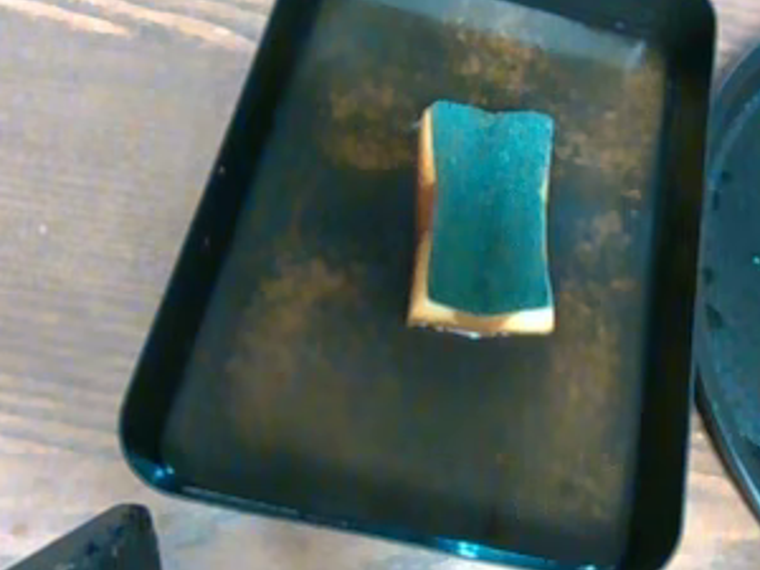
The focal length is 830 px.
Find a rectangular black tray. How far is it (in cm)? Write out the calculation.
Location: (487, 449)
Edge pixels: (210, 178), (694, 279)
Size in pixels = √((694 - 210)² + (279 - 178)²) = 494 px
Real size ≈ 18.8 cm
Distance from the camera = focal length × real size / size in pixels = 830 × 18.8 / 494 = 31.6 cm
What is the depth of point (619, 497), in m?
0.312
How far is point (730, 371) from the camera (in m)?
0.344
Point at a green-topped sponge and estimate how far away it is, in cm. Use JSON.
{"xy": [482, 285], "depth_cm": 30.8}
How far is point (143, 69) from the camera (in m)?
0.350
